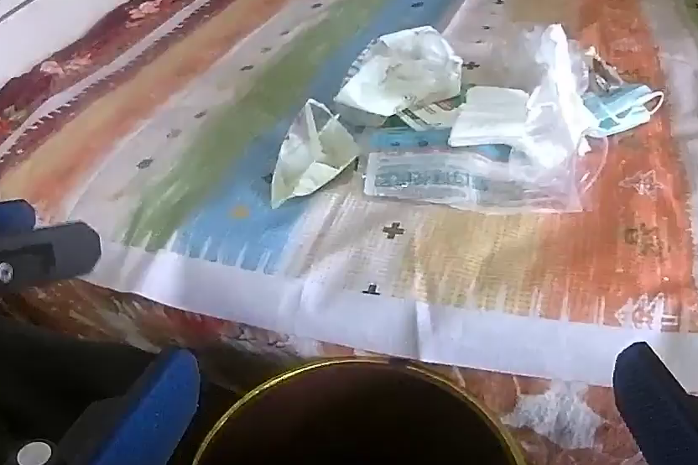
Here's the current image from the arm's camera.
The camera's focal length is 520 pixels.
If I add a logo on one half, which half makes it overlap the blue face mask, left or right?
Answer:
right
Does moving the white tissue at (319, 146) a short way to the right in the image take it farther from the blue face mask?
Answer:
no
